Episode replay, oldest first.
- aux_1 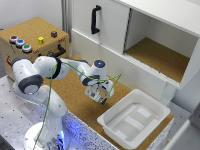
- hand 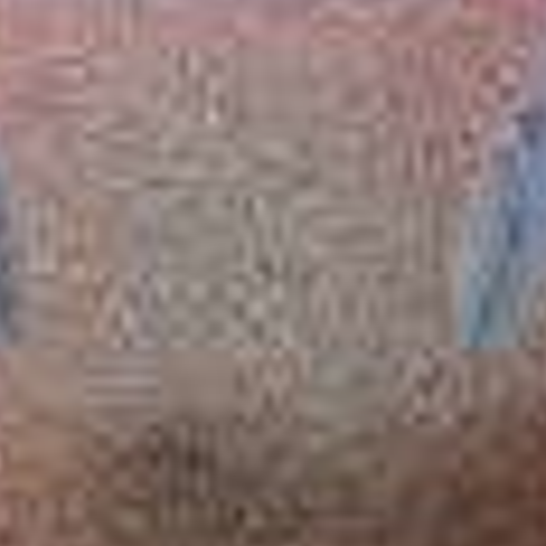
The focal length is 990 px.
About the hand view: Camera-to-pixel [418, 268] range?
255 millimetres
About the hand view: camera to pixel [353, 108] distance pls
306 millimetres
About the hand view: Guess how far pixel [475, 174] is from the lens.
279 millimetres
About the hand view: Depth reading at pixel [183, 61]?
330 millimetres
